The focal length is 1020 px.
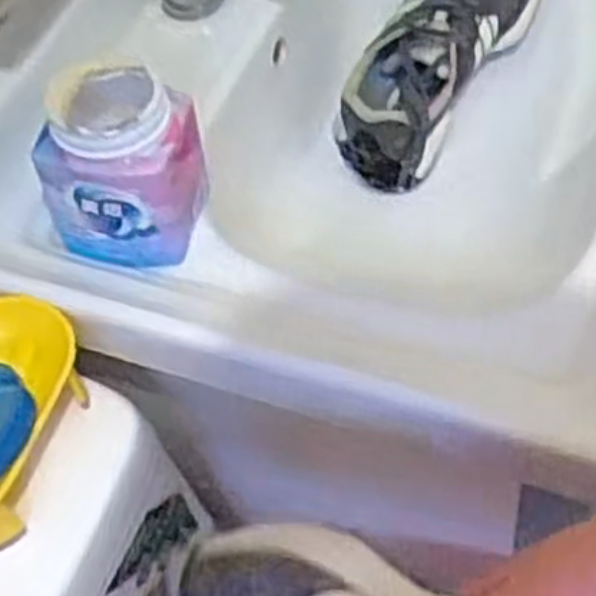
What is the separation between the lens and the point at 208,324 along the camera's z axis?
62.5cm

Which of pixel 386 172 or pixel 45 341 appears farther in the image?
pixel 386 172

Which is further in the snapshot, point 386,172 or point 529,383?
point 386,172

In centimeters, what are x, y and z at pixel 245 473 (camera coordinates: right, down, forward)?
(-3.9, 13.2, 78.9)

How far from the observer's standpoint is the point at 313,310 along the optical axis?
647mm

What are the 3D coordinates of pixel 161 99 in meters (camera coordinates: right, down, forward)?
(-0.086, -0.125, 0.641)

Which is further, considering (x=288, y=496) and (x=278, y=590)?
(x=288, y=496)

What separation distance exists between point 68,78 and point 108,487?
0.842 feet

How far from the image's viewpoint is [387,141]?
0.835 m

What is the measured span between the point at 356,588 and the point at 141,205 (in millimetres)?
295

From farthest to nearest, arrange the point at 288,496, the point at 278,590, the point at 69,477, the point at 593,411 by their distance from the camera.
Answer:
the point at 288,496 → the point at 69,477 → the point at 593,411 → the point at 278,590

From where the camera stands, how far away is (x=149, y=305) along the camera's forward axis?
0.643 meters

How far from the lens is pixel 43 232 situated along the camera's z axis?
71.3 centimetres

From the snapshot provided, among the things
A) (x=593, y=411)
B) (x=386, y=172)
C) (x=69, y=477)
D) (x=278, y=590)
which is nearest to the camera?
(x=278, y=590)

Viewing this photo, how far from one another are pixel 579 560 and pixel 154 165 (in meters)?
0.351

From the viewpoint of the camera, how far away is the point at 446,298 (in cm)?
69.5

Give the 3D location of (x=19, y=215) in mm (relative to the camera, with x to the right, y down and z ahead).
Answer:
(-190, -57, 710)

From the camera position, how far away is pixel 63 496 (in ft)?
2.094

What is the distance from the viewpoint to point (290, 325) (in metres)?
0.630

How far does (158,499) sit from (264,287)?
0.159 m

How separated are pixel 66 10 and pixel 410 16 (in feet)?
0.928

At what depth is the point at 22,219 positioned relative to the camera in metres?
0.709

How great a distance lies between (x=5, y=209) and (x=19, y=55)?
117 mm
